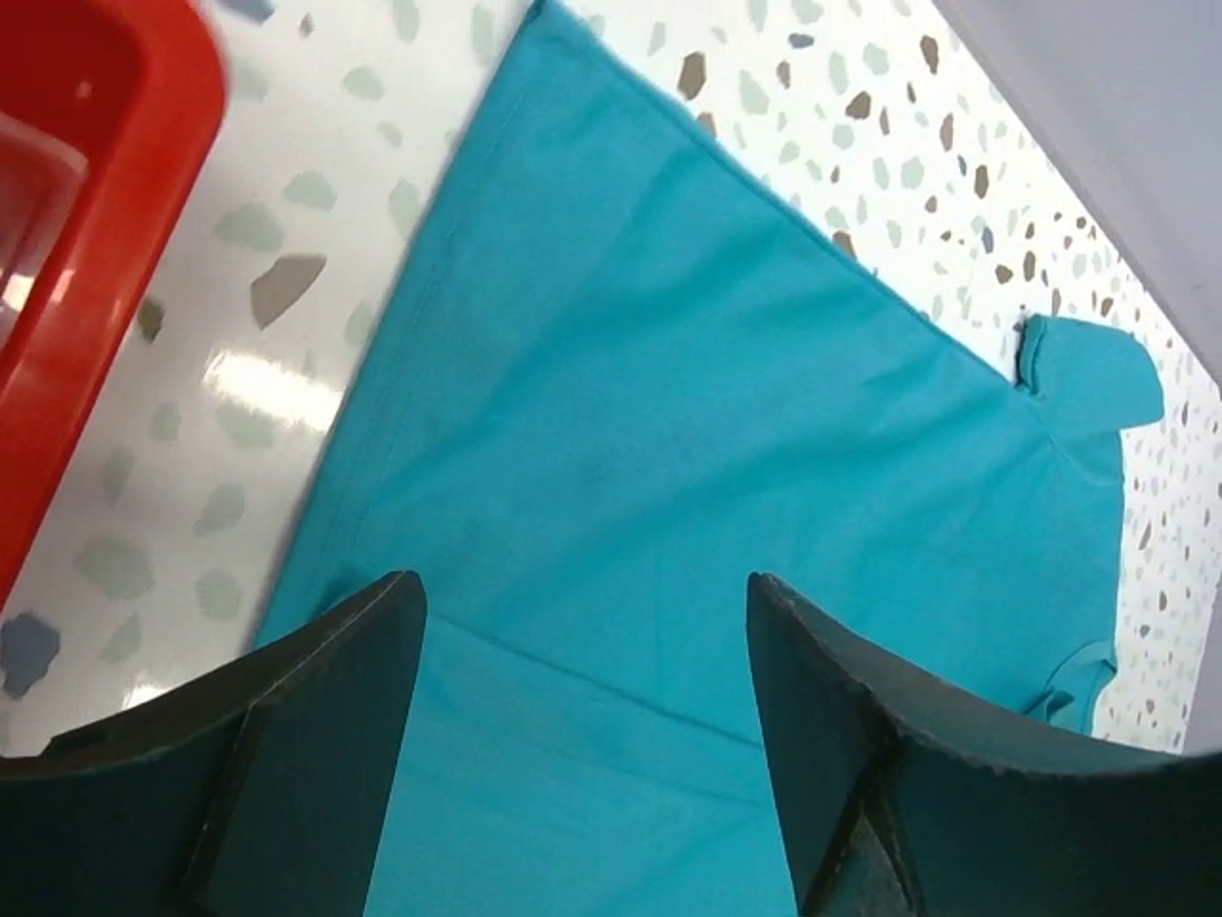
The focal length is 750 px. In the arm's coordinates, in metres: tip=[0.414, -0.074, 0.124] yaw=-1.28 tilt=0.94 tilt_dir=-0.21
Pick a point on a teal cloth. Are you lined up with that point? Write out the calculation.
Teal cloth: at (634, 396)
Going straight down, the gripper lands at: (401, 524)
Gap right in the picture: about 0.091 m
Gap up in the picture: about 0.044 m
Picture right, in the arm's axes = (cos(yaw), sin(yaw)) = (cos(-1.28), sin(-1.28)) = (0.287, -0.958)
Picture up, in the arm's axes = (-sin(yaw), cos(yaw)) = (0.958, 0.287)
Move = gap right * picture right + gap up * picture up = 0.091 * (0.287, -0.958) + 0.044 * (0.958, 0.287) = (0.068, -0.075) m
New position = tip + move = (0.414, -0.074) + (0.068, -0.075) = (0.482, -0.149) m
Distance to move = sqrt(0.068^2 + (-0.075)^2) = 0.101 m
Lined up (within 0.02 m)? 0.101 >= 0.02, so no
